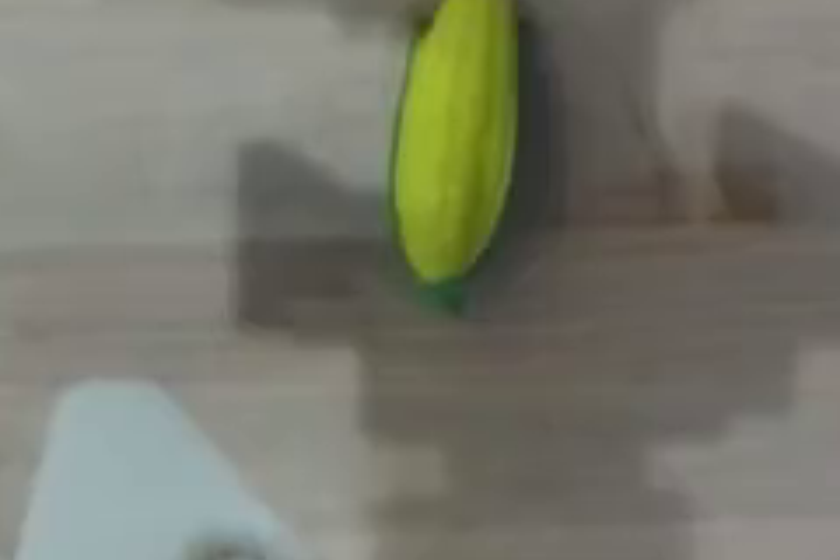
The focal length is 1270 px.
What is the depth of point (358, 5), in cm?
38.5
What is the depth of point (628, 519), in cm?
39.3
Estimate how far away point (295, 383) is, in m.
0.390
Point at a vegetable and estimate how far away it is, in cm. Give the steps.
Location: (460, 127)
Endpoints: (393, 127), (515, 137)
Size in pixels = √((515 − 393)² + (137 − 127)²) = 122 px
Physical size ≈ 3.5 cm
Distance = focal length × physical size / size in pixels = 1270 × 3.5 / 122 = 36.4 cm
